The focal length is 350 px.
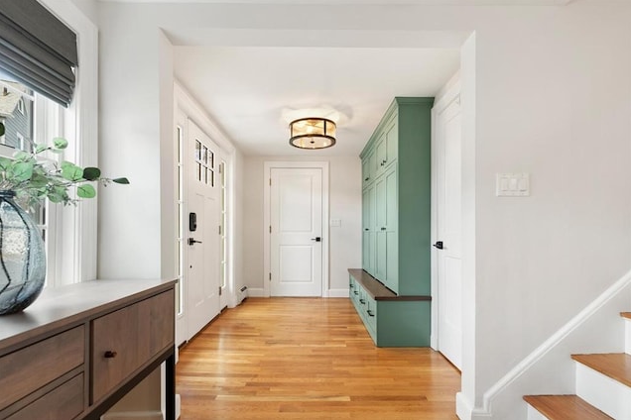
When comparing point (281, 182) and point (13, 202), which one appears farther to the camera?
point (281, 182)

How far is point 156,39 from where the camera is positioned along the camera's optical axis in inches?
67.5

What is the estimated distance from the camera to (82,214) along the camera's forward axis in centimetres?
159

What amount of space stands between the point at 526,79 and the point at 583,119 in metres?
0.35

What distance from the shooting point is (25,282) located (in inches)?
37.3

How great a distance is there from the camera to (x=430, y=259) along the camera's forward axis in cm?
296

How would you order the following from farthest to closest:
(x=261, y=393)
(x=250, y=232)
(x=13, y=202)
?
(x=250, y=232) > (x=261, y=393) > (x=13, y=202)

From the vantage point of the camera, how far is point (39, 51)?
1323mm

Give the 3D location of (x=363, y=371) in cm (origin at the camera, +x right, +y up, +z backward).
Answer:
(34, -115, -245)

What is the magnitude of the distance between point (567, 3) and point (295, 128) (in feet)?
7.13

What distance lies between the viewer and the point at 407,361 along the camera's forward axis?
8.70ft

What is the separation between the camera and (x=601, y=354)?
1697mm

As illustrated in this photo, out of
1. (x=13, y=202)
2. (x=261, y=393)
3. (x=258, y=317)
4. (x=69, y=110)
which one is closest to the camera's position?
(x=13, y=202)

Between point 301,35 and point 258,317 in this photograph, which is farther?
point 258,317

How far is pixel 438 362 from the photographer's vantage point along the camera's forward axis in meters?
2.63

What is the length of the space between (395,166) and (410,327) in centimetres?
140

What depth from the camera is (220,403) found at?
202 cm

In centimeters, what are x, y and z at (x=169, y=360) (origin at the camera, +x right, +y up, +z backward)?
(-66, -67, -155)

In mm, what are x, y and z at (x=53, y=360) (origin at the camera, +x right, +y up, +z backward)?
(-651, -373, -860)

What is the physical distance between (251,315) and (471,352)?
2823 millimetres

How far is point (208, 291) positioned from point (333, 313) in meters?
1.49

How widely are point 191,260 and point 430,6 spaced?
2.64 m

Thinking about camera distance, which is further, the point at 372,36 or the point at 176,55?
the point at 176,55
